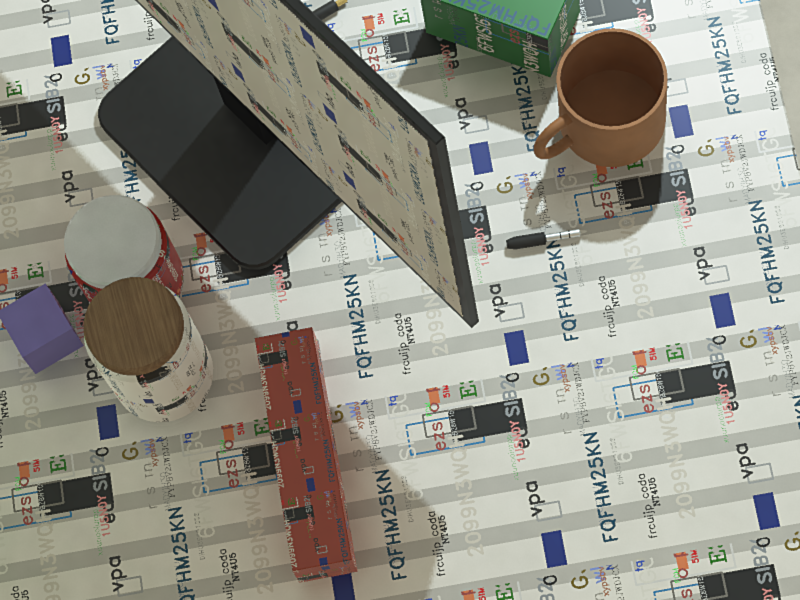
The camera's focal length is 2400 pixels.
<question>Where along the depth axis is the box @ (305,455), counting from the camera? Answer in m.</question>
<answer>About 1.94 m.</answer>
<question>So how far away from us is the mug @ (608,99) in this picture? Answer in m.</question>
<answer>About 2.06 m.</answer>
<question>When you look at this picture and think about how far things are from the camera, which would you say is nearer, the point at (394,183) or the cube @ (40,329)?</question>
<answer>The point at (394,183).</answer>
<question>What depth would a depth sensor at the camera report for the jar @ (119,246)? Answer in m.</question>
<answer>About 1.95 m.</answer>
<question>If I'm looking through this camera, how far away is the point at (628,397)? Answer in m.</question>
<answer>About 1.98 m.</answer>
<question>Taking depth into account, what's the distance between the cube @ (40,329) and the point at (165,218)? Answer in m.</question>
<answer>About 0.15 m.</answer>
